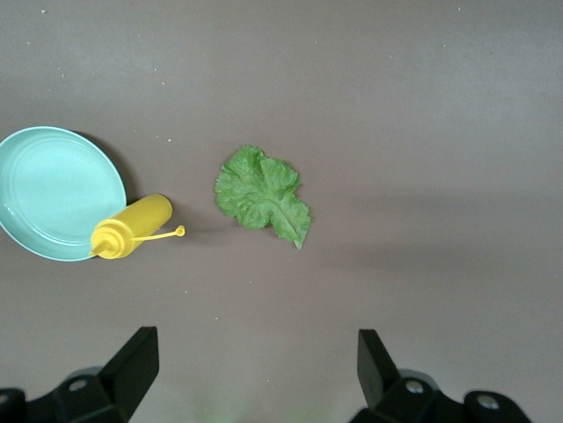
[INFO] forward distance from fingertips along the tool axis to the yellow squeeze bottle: 0.212 metres
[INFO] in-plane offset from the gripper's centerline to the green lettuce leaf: 0.025 metres to the left, then 0.061 metres up
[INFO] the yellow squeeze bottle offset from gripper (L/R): 0.165 metres to the left
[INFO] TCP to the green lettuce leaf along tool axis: 0.341 metres
